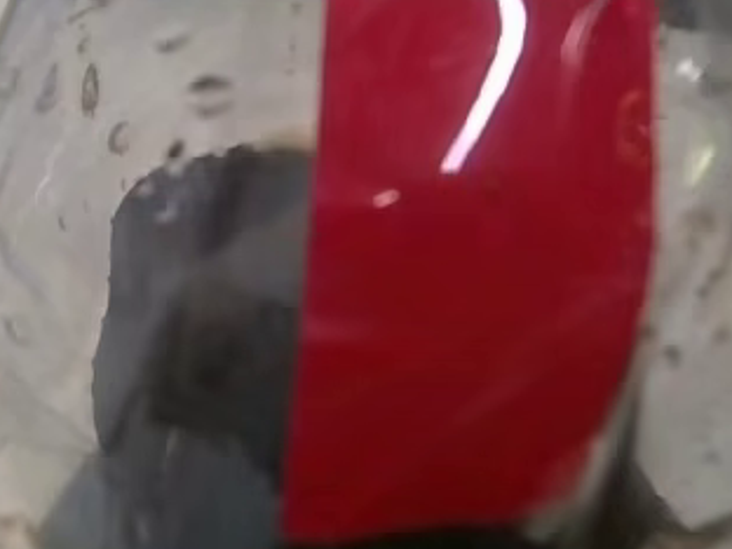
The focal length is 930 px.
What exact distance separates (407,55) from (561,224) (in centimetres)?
2.2

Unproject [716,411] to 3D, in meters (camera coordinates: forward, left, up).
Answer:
(0.139, -0.049, -0.020)

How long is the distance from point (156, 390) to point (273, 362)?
1.1 centimetres

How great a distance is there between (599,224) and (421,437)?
0.029m

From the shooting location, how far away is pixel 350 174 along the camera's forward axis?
3.49 inches

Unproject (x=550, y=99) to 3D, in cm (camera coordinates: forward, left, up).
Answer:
(9.6, -1.8, 1.7)

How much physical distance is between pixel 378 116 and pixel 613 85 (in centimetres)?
2.6

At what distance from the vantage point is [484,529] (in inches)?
2.62

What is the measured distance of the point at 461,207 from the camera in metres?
0.089

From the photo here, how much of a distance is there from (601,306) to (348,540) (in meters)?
0.039

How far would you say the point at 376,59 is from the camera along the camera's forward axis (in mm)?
93

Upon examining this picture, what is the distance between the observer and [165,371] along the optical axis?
0.272ft

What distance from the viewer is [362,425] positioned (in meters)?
0.080

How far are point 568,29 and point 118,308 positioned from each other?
54 millimetres

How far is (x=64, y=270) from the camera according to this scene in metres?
0.130

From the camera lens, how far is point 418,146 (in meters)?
0.090

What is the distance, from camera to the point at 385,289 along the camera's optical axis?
3.35 inches

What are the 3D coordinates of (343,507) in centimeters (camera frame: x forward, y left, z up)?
(7.8, 0.2, -2.0)
